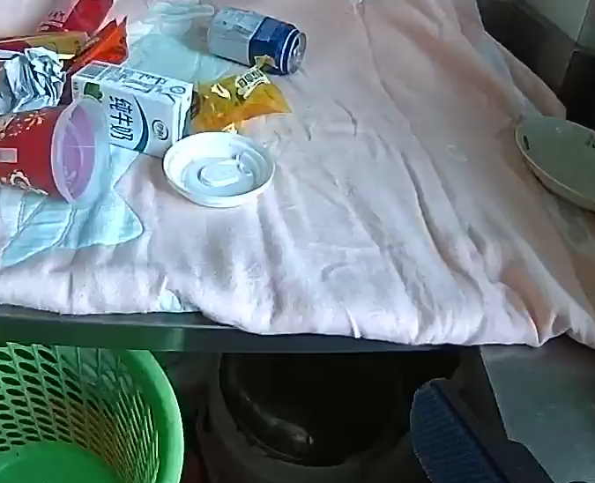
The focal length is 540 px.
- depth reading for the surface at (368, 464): 71 cm.
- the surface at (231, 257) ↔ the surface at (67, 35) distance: 33 cm.
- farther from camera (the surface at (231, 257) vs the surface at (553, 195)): The surface at (553, 195).
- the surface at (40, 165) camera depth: 37 cm.
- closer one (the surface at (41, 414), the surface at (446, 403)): The surface at (446, 403).
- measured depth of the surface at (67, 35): 52 cm.
